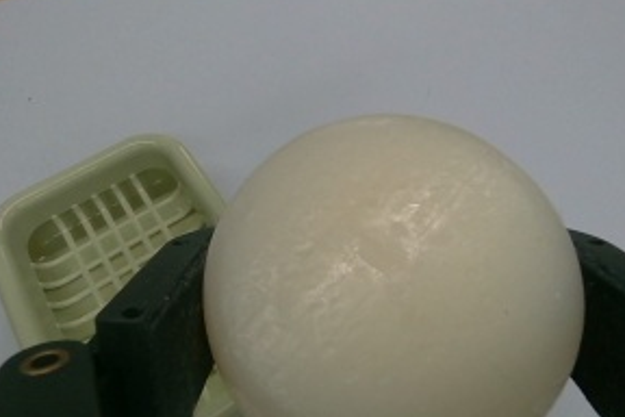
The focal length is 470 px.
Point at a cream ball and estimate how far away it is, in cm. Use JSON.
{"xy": [393, 300], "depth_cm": 6.7}
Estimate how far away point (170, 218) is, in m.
0.20
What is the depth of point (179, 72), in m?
0.26
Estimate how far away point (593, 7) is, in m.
0.29
